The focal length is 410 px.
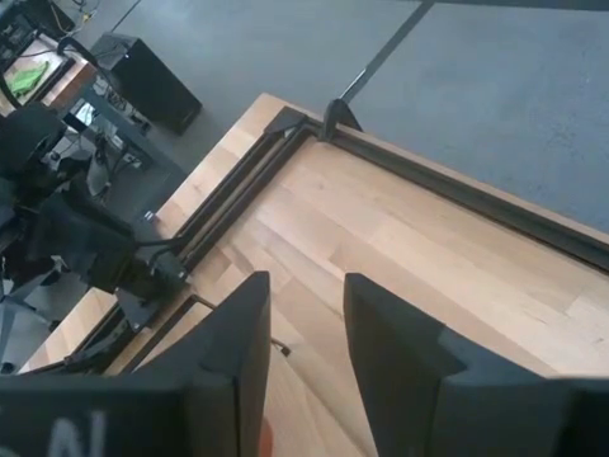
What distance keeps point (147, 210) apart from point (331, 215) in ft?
5.895

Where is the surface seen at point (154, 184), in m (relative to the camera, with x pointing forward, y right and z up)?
(2.210, -0.828, 0.241)

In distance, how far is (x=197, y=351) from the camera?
63mm

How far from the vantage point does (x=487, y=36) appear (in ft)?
5.681

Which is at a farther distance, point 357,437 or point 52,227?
point 357,437

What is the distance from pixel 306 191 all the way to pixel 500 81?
4.266 feet

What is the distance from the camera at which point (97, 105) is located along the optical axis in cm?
179.7

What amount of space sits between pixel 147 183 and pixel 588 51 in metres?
2.047

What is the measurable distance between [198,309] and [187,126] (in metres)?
2.155

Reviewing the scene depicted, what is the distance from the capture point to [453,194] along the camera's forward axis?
1.639ft

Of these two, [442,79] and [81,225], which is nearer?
[81,225]

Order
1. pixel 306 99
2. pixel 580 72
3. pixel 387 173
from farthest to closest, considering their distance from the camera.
1. pixel 306 99
2. pixel 580 72
3. pixel 387 173

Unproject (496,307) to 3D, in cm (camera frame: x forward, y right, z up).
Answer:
(42.8, 19.3, -8.0)

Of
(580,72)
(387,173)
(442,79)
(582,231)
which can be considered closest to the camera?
(582,231)

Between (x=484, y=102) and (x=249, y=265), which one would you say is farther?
(x=484, y=102)

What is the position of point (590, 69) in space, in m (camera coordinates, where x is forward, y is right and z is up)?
(1.442, 0.955, 0.534)

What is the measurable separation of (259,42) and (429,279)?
251.8 cm

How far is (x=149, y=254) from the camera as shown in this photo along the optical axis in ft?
2.166

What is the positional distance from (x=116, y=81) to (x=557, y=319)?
2329 millimetres

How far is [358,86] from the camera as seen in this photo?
1.958 meters

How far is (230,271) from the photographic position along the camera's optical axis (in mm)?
629

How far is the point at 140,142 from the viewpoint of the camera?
2048 millimetres

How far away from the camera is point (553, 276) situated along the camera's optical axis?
41.8 centimetres
